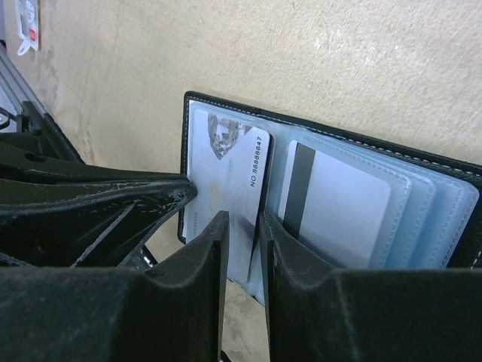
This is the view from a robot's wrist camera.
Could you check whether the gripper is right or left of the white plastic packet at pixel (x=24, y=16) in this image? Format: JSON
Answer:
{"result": "right"}
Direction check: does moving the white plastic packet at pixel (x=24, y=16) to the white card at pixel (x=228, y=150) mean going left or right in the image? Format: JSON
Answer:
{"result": "right"}
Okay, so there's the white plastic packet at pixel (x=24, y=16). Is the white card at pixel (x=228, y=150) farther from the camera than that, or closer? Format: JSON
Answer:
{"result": "closer"}
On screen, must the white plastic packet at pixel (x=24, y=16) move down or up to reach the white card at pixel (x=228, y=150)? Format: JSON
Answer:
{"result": "down"}
